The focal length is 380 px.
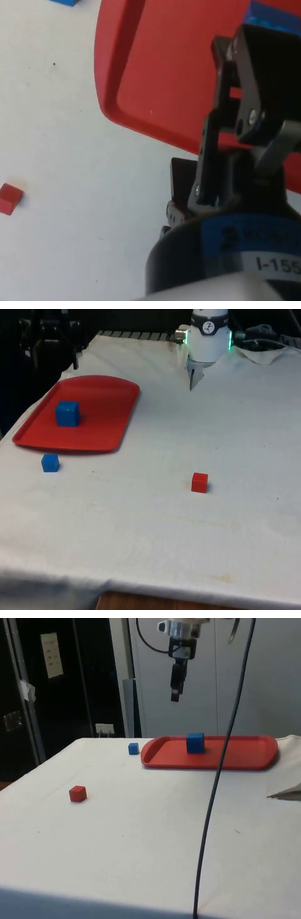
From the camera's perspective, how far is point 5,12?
1.353ft

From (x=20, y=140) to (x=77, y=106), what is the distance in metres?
0.11

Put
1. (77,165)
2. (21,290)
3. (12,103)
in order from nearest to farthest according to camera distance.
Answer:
1. (12,103)
2. (77,165)
3. (21,290)

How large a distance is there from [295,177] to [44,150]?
327 mm

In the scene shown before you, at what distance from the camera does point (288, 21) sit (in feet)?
1.12

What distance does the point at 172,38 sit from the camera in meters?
0.40

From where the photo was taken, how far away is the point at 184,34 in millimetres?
391

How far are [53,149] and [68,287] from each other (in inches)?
12.47

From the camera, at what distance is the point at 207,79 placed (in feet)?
1.36

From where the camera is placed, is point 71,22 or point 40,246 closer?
point 71,22

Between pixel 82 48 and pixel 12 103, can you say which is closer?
pixel 82 48

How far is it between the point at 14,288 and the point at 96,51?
543 millimetres

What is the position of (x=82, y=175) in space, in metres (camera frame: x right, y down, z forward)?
(-0.095, 0.035, 0.533)

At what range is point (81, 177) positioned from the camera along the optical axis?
53.6 cm

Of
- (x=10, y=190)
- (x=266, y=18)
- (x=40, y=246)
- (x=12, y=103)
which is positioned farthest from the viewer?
(x=40, y=246)

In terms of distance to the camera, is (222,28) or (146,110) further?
(146,110)

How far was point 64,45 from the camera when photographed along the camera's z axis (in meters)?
0.42

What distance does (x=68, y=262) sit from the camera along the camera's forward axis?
65.8 cm

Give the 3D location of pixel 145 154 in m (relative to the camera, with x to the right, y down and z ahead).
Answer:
(-0.007, 0.005, 0.493)

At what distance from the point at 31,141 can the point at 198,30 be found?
0.872ft

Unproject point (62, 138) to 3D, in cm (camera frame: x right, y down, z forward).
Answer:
(-11.4, -1.6, 50.0)

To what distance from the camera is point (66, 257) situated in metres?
0.65

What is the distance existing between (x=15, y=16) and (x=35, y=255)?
0.41 meters
